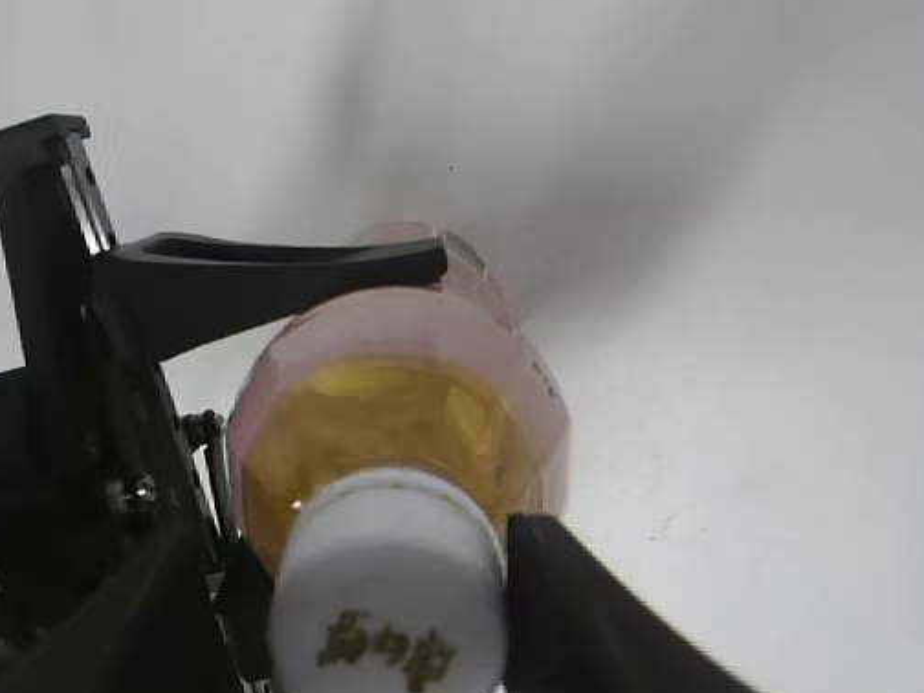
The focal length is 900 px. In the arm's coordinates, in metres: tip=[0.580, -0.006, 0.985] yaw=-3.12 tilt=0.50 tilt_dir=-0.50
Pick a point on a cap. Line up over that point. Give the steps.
Cap: at (389, 631)
Going straight down, the gripper lands at: (354, 581)
Gap right in the image ≈ 0.011 m
Gap up in the image ≈ 0.001 m
Image right, in the arm's axes = (cos(yaw), sin(yaw)) = (cos(-3.12), sin(-3.12)) = (-1.000, -0.022)
Image up, in the arm's axes = (-sin(yaw), cos(yaw)) = (0.022, -1.000)
Move = gap right × image right + gap up × image up = 0.011 × (-1.000, -0.022) + 0.001 × (0.022, -1.000) = (-0.011, -0.001) m
Goal = tip + move = (0.580, -0.006) + (-0.011, -0.001) = (0.569, -0.007) m
Distance to move = √((-0.011)² + (-0.001)²) = 0.011 m
Already lined up (within 0.02 m)? 0.011 < 0.02, so yes
